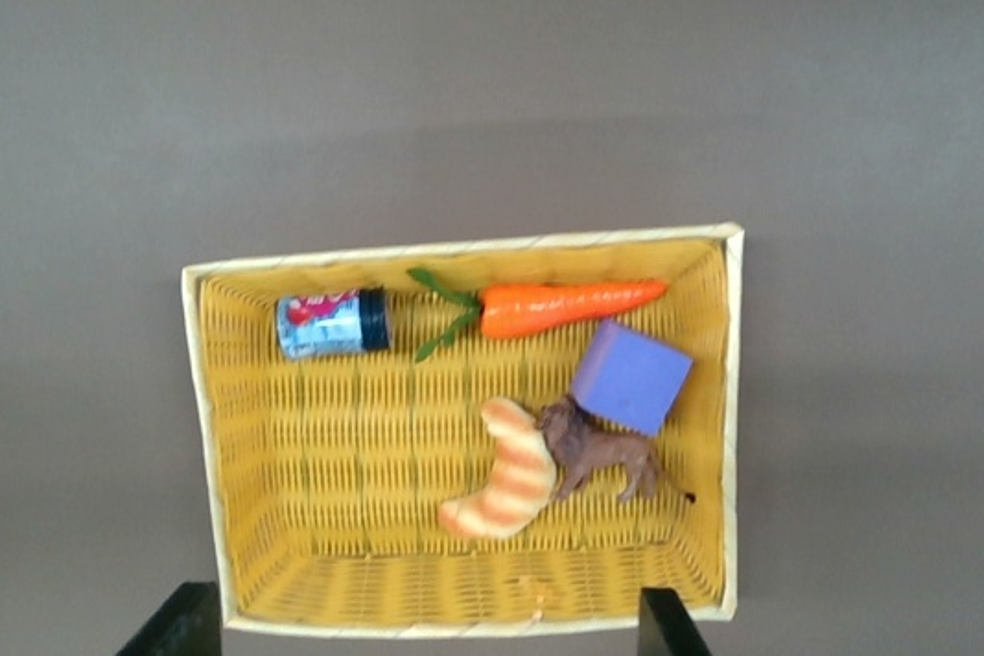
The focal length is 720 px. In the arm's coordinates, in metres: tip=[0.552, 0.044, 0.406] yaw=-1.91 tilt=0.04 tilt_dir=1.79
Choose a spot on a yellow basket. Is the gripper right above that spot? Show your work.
Yellow basket: at (338, 452)
Going straight down, the gripper lands at: (482, 349)
Offset right in the picture ≈ -0.118 m
Offset up in the picture ≈ -0.083 m
Picture right, in the arm's axes = (cos(yaw), sin(yaw)) = (cos(-1.91), sin(-1.91)) = (-0.333, -0.943)
Picture up, in the arm's axes = (-sin(yaw), cos(yaw)) = (0.943, -0.333)
Move = offset right × picture right + offset up × picture up = -0.118 × (-0.333, -0.943) + (-0.083) × (0.943, -0.333) = (-0.039, 0.139) m
Target = tip + move = (0.552, 0.044) + (-0.039, 0.139) = (0.513, 0.183) m
Length of the move = √((-0.039)² + 0.139²) = 0.144 m
Lined up (within 0.02 m)? 0.144 ≥ 0.02, so no
